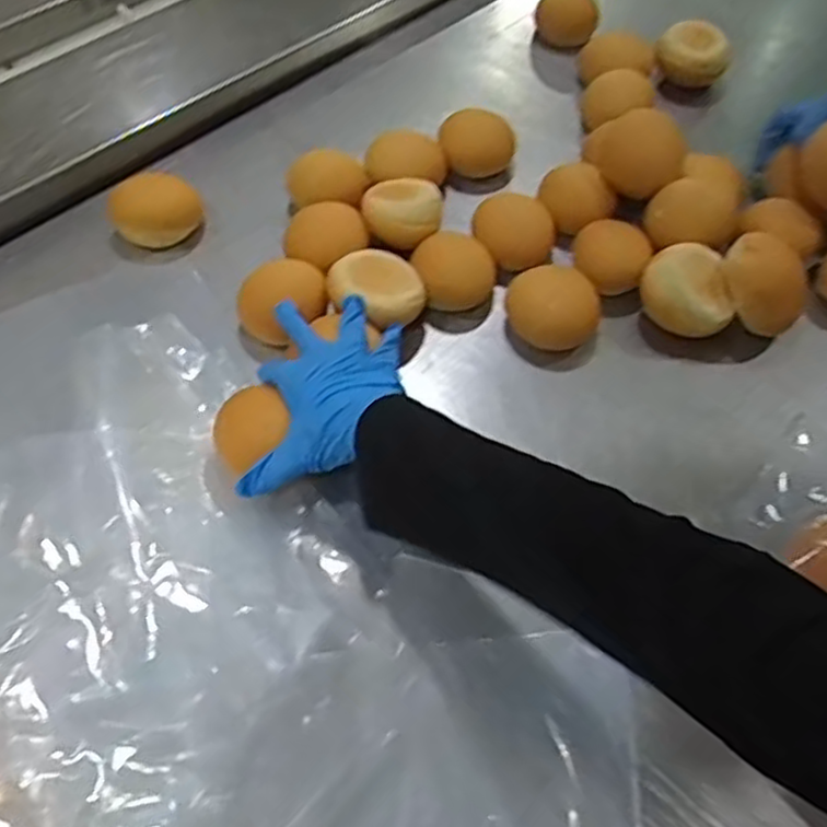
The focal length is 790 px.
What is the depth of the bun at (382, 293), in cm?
69.2
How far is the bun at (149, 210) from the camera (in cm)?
74.9
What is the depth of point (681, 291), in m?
0.669
